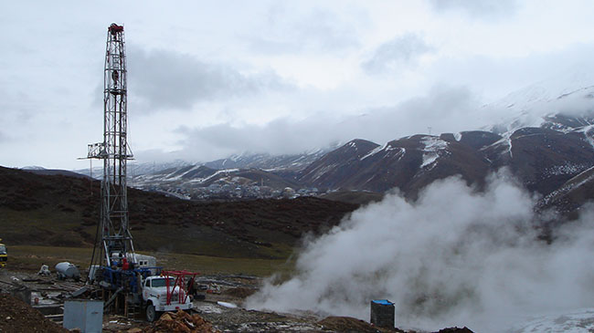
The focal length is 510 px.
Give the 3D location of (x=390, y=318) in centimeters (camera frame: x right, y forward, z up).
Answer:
(488, 2634, -795)

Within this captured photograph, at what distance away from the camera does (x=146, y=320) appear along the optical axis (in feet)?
81.9

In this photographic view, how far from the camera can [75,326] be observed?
1984 centimetres

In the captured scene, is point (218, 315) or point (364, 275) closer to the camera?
point (218, 315)

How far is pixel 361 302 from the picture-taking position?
32.2 m

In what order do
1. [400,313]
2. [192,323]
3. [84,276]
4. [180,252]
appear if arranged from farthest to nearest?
[180,252]
[84,276]
[400,313]
[192,323]

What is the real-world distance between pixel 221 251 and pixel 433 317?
152 ft

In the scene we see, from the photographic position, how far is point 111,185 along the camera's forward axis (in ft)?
115

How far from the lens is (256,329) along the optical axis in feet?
77.9

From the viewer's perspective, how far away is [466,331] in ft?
80.7

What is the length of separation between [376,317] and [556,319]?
11.3 meters

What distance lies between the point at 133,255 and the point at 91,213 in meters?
53.8

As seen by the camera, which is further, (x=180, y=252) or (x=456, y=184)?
(x=180, y=252)

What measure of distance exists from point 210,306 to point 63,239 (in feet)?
141

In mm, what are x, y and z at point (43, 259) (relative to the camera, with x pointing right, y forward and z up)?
(-23719, 47312, -8718)

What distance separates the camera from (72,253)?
55.3 m

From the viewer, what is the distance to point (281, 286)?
35.6 m

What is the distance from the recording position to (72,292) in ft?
102

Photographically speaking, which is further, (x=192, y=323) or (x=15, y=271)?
(x=15, y=271)

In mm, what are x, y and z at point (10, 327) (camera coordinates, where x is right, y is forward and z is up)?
(-9115, 16094, -5117)

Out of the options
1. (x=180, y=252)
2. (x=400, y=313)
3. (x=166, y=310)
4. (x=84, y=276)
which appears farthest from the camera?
(x=180, y=252)

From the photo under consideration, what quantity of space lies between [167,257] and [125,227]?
25.4 meters

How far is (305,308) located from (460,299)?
31.7 feet
